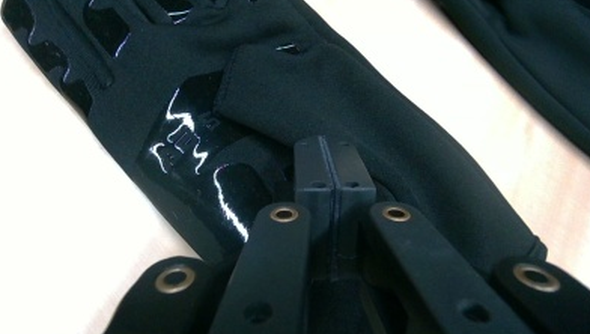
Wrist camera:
far object the surface at (92, 217) vs the surface at (330, 103) ... the surface at (330, 103)
est. distance the surface at (399, 259) to the surface at (0, 72) ... 6 inches
the surface at (157, 227) camera depth ... 4 inches
greater camera distance (the surface at (0, 72), the surface at (574, 301)) ... the surface at (0, 72)
more distant: the surface at (399, 259) or the surface at (223, 252) ... the surface at (223, 252)
